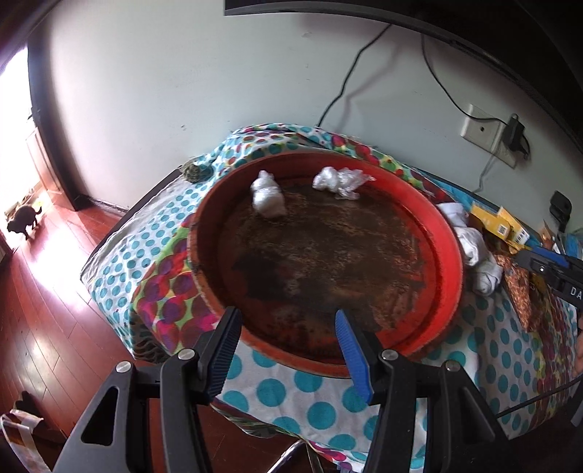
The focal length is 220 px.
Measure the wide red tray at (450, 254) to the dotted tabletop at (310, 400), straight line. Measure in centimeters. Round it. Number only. 24
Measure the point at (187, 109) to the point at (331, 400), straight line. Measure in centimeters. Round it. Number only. 72
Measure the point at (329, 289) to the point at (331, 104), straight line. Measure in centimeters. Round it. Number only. 41
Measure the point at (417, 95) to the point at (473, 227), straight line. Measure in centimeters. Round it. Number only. 29
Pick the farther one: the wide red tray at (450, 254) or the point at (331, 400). wide red tray at (450, 254)
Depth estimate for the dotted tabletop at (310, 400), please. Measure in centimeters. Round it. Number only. 15
